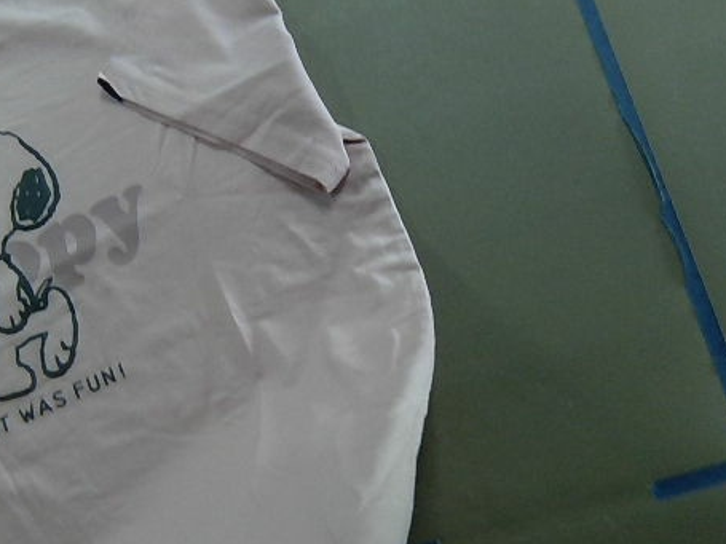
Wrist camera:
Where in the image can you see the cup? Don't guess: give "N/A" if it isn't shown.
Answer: N/A
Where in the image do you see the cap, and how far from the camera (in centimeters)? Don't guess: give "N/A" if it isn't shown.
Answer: N/A
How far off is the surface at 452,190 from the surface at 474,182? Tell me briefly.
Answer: As the crow flies, the surface at 474,182 to the surface at 452,190 is 1.4 cm.
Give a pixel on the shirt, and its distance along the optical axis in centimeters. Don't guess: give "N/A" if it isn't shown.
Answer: 122,385, 42.7 cm
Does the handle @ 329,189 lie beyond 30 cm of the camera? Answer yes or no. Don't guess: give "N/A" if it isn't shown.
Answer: N/A
